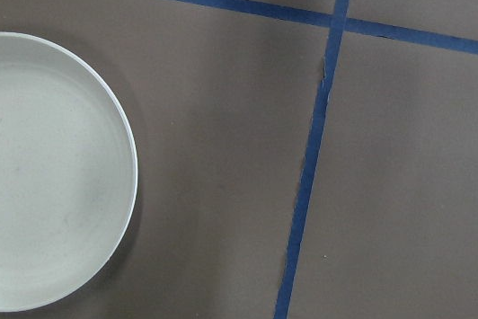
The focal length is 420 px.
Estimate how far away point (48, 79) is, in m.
0.320
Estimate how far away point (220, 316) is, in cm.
32.7
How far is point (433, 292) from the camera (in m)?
0.321
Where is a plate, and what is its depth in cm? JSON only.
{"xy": [49, 154], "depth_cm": 32.6}
